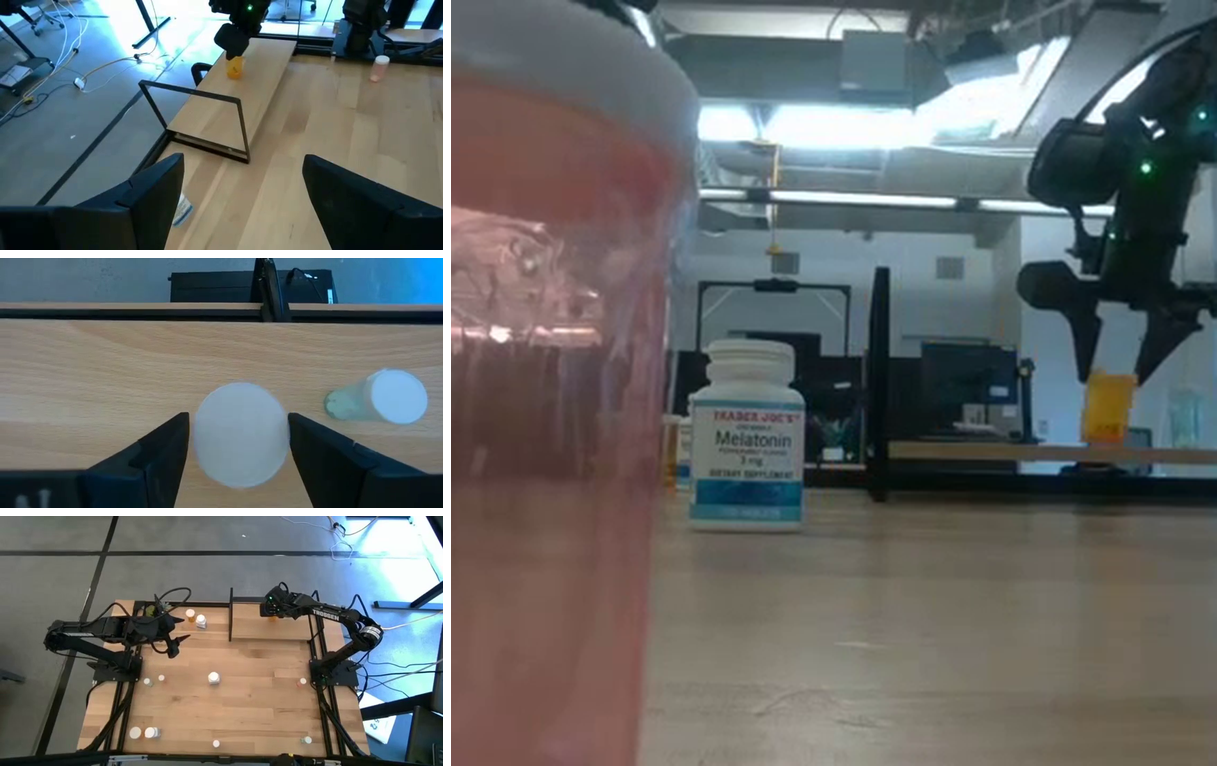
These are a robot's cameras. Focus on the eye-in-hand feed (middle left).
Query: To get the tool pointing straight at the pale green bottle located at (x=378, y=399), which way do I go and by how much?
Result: right 6.5 centimeters, up 1.0 centimeters
